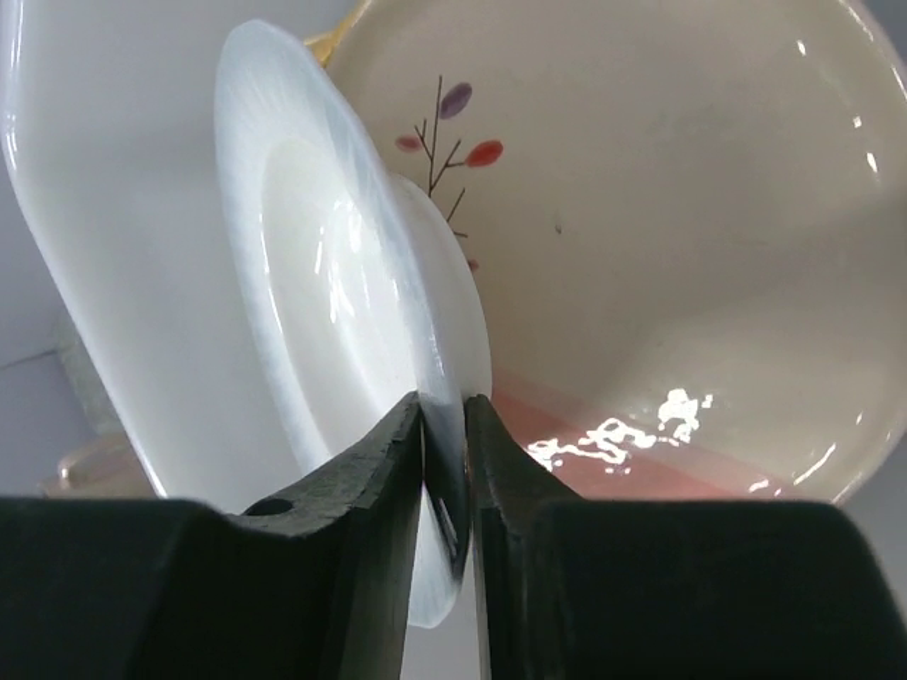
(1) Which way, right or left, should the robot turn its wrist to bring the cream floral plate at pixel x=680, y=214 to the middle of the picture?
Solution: right
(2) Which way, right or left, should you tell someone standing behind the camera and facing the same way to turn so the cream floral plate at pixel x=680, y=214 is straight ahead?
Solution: right
